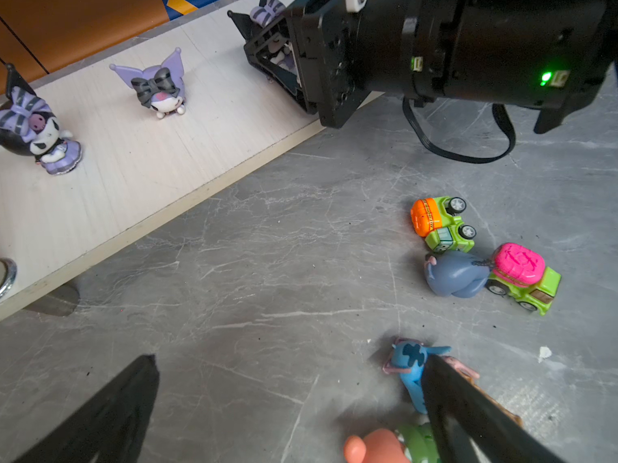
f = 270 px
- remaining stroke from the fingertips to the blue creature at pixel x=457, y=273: 10 cm
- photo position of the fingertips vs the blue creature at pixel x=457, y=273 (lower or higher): lower
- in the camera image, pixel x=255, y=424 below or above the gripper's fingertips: below
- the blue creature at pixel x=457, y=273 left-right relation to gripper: right
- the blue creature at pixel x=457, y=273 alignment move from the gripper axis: right 12 cm, down 4 cm
